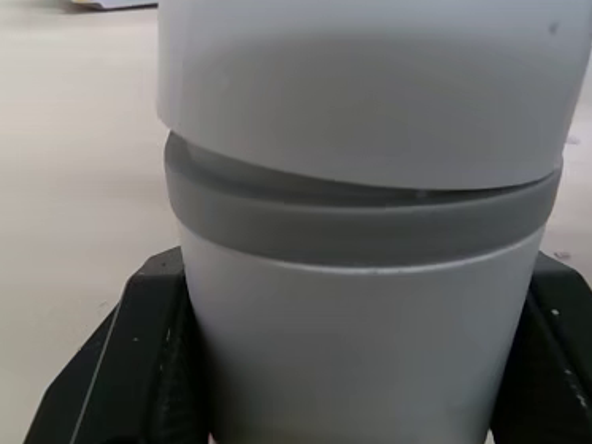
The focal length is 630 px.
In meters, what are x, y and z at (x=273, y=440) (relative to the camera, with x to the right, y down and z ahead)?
(-0.003, 0.026, 0.073)

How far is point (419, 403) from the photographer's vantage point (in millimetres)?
69

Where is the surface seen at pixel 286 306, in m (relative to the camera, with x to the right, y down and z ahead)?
(-0.001, 0.009, 0.063)

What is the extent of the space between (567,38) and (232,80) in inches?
1.26

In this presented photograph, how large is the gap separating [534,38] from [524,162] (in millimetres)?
12

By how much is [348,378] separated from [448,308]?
1.3 centimetres

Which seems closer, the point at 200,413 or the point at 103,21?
the point at 200,413

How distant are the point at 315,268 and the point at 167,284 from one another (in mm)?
23

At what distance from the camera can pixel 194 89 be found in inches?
2.37

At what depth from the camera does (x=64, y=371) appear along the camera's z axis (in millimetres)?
65

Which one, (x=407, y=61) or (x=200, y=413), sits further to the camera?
(x=200, y=413)

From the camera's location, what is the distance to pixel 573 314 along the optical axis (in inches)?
2.70

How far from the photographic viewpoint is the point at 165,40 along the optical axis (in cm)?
6.3

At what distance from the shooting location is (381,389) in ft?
0.219

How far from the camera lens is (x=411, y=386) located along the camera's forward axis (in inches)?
2.64

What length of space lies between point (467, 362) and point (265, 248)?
2.7 cm

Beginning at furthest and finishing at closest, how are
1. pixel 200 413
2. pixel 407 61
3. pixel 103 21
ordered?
1. pixel 103 21
2. pixel 200 413
3. pixel 407 61

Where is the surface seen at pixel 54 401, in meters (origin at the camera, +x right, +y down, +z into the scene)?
(-0.025, 0.018, 0.062)

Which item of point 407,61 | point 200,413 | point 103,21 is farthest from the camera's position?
point 103,21

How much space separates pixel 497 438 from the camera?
3.19 inches

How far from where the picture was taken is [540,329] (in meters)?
0.069
